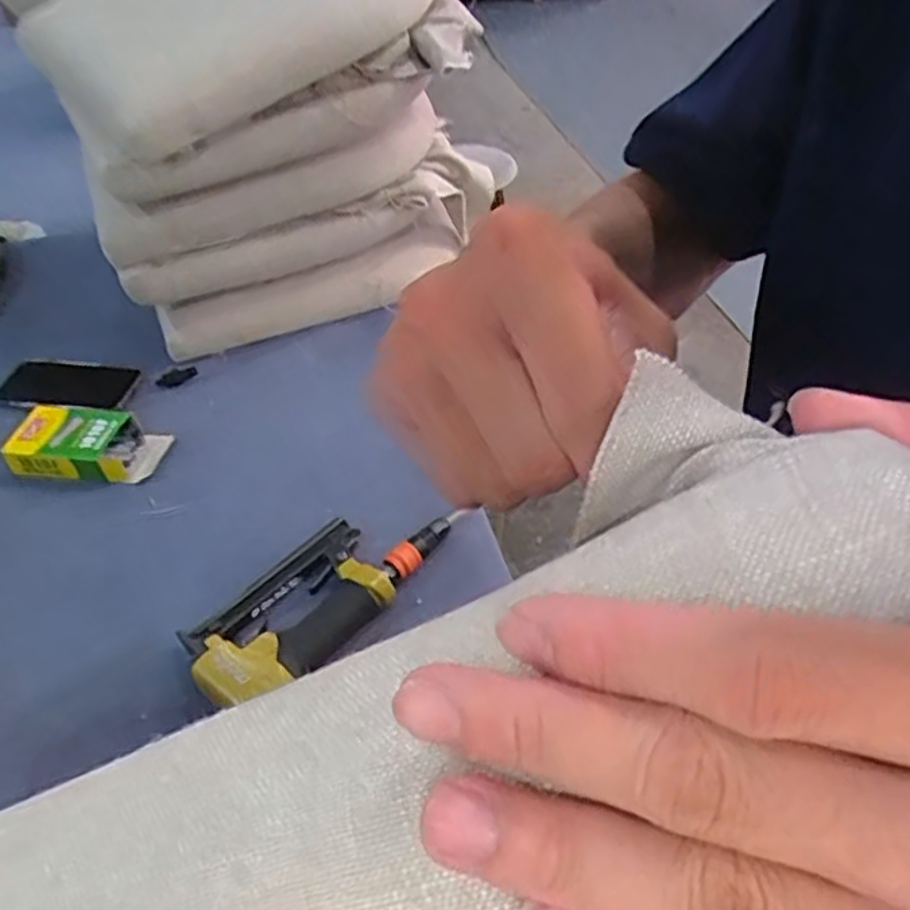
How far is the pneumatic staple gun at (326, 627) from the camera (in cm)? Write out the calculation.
Edge pixels: (211, 702), (466, 511)
Actual size: about 28.9 cm
Apparent size = sqrt((466 - 211)^2 + (702 - 511)^2) = 319 px
Focal length: about 780 px
Distance from the camera = focal length * actual size / apparent size = 780 * 28.9 / 319 = 70.7 cm
